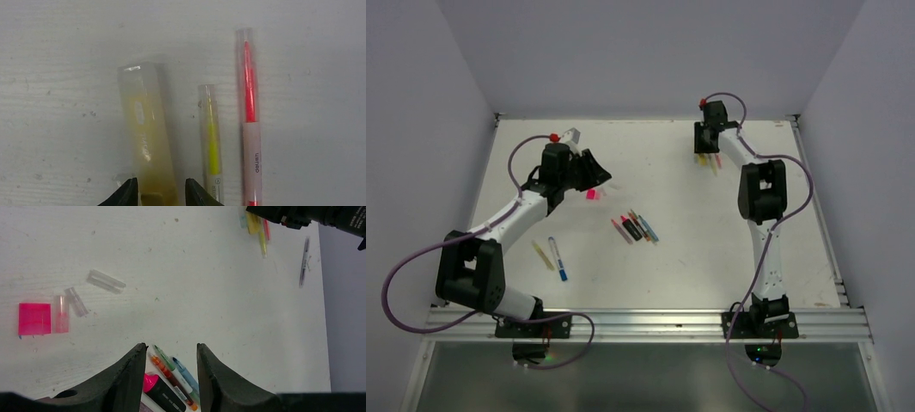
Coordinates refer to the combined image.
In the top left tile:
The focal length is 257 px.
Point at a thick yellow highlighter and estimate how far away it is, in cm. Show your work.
Location: (148, 136)
Edge pixels: (137, 164), (170, 157)
Size in the image = √((170 − 137)² + (164 − 157)²) = 34 px
Real size ≈ 1.8 cm
Depth = focal length × real size ÷ size in the image = 257 × 1.8 ÷ 34 = 13.6 cm
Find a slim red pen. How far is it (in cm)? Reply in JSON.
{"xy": [250, 116], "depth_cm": 15.2}
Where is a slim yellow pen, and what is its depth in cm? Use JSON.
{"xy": [211, 142], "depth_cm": 15.4}
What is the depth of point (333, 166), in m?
0.157
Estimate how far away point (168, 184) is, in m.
0.140
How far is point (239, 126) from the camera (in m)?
0.154
